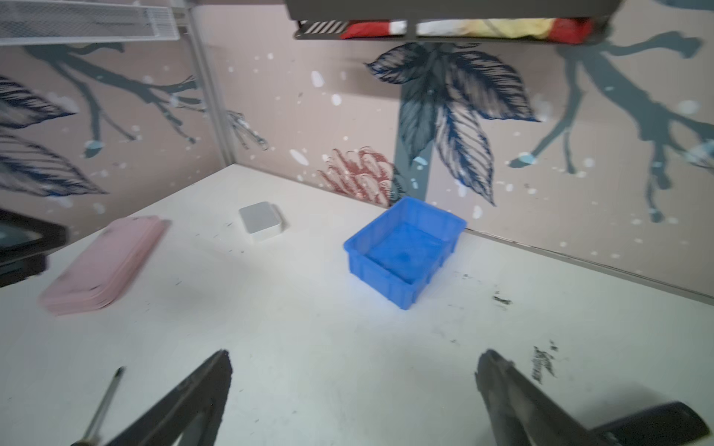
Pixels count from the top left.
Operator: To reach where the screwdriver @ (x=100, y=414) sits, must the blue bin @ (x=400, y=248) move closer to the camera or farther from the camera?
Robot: closer
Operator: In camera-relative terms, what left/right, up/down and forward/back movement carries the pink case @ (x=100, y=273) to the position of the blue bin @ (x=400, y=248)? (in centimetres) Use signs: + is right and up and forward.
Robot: 49.4, 2.9, 8.3
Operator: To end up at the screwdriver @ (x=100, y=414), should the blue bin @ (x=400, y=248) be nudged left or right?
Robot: left
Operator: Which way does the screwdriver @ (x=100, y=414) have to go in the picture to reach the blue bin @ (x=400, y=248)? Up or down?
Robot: up
